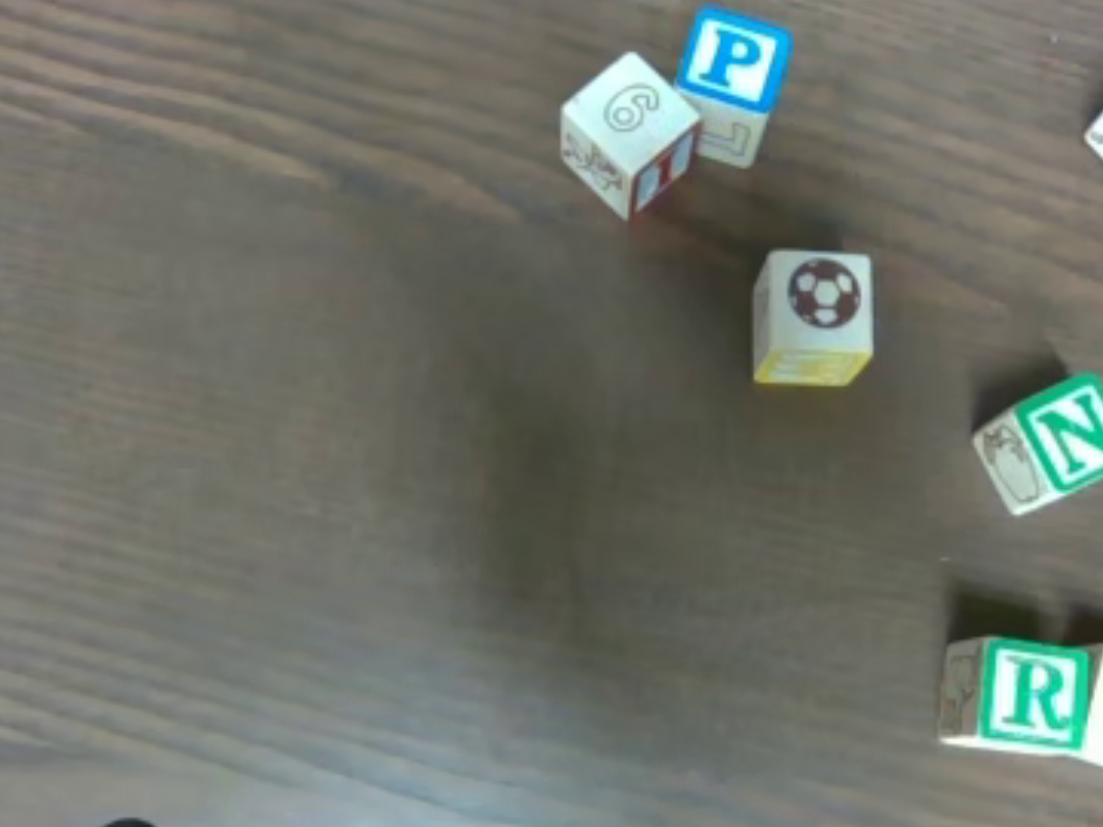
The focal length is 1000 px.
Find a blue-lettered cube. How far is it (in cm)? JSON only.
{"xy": [739, 50], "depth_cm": 29.6}
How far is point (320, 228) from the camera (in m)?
0.307
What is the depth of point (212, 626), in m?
0.282
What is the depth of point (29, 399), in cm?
29.0
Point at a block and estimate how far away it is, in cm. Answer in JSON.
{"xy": [629, 127], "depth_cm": 28.9}
